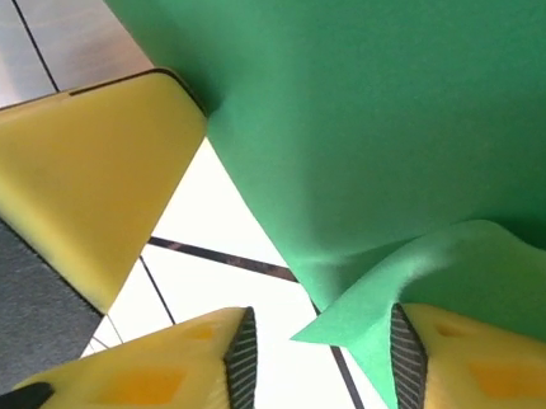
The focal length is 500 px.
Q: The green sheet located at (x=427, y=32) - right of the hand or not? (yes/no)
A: Yes.
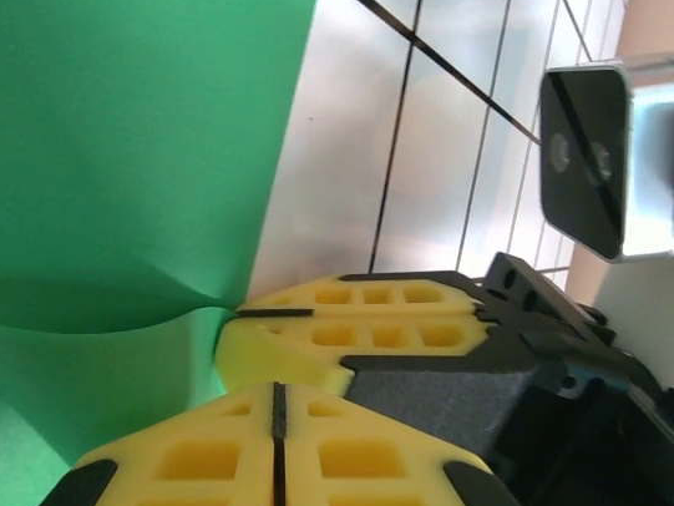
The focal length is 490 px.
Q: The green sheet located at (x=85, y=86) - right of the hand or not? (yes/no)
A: No.
